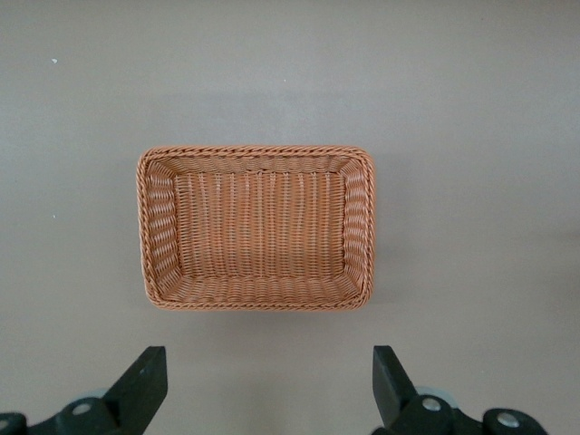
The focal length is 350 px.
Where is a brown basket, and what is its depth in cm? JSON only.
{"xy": [248, 227], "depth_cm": 57.4}
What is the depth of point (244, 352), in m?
0.61
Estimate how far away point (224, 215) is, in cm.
57.1
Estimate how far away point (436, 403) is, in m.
0.10
